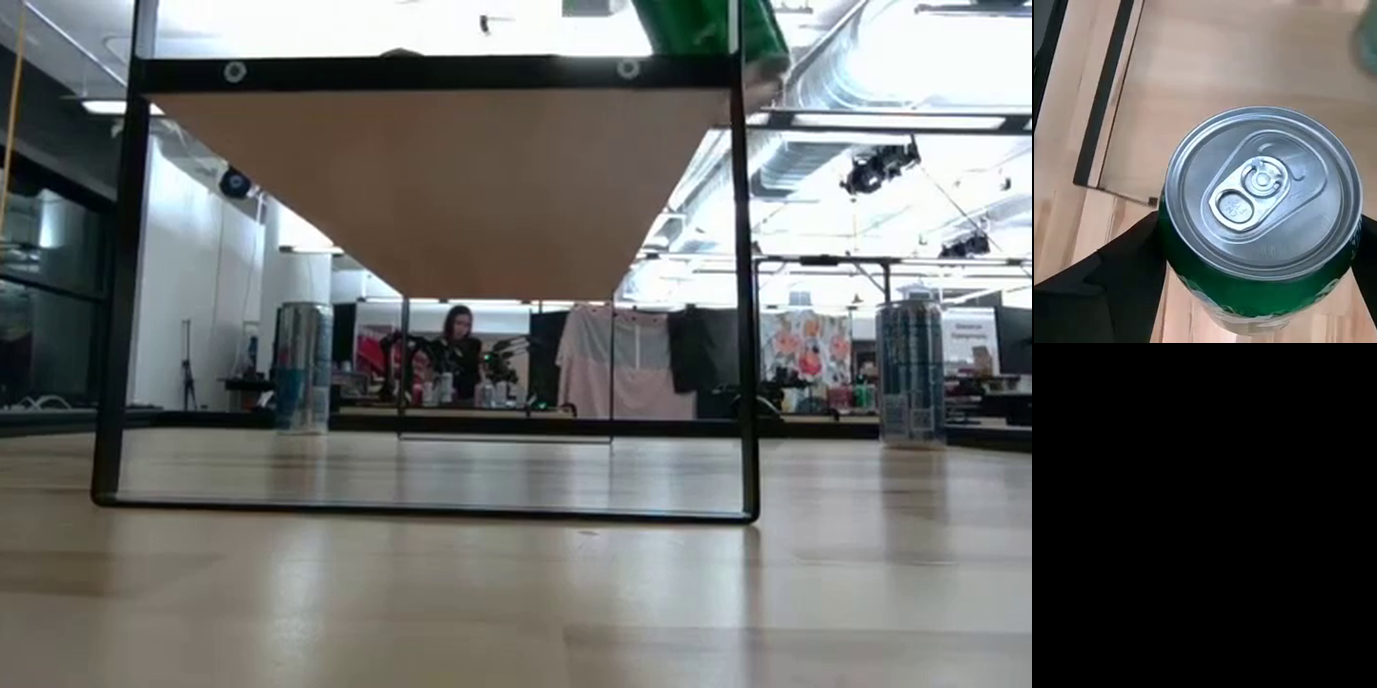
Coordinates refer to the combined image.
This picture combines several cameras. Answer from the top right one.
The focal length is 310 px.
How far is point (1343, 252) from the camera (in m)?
0.080
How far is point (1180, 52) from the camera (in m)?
0.282
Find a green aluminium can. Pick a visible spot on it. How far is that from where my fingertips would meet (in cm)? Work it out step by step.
Where the fingertips would meet: at (1265, 223), depth: about 10.9 cm
Green aluminium can: at (1260, 214), depth: about 8.1 cm
Ahead = object depth - fingertip depth = 8.1 - 10.9 = -2.8 cm
Right of the fingertips: about -0.4 cm
Down from the fingertips: about -0.7 cm
Total distance = sqrt(ahead^2 + right^2 + down^2) = sqrt((-2.8)^2 + (-0.4)^2 + (-0.7)^2) = 2.9 cm
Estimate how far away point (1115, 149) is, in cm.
26.4
